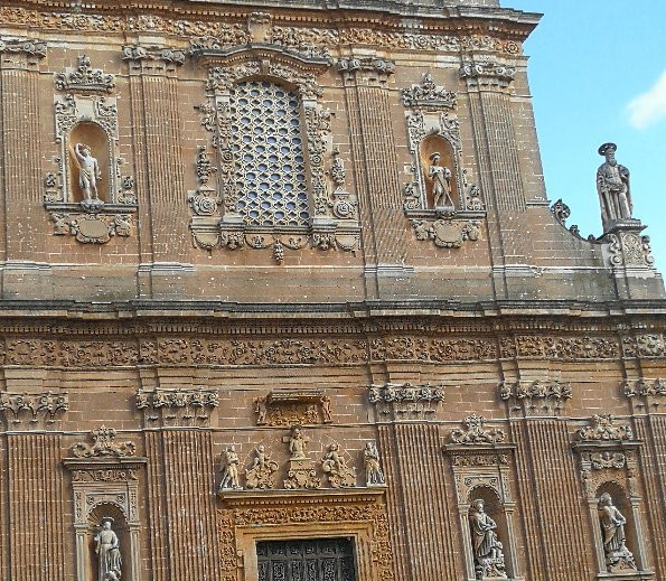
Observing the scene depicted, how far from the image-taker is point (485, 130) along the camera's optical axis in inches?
862

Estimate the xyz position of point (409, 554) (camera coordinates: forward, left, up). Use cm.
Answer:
(1883, -119, -414)

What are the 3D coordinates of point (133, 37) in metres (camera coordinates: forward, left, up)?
(20.57, 3.39, 4.30)

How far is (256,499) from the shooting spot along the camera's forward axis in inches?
726

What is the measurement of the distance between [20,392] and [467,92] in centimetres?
977

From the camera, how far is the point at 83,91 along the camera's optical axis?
2009cm

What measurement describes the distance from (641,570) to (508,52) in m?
9.62

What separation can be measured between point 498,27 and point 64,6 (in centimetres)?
791

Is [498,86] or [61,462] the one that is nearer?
[61,462]

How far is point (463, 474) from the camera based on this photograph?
19.6 m

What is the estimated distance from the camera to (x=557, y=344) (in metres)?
20.7

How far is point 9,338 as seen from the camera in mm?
18036

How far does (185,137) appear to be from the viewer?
66.7 feet

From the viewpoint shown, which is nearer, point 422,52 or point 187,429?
point 187,429

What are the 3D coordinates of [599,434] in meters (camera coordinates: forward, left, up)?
(20.43, -4.49, -2.44)

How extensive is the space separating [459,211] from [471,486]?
4.85m

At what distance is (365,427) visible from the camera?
19461mm

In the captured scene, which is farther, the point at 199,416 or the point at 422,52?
the point at 422,52

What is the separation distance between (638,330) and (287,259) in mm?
6286

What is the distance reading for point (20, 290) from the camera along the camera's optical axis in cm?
1849

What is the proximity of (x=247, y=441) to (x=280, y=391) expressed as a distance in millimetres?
950
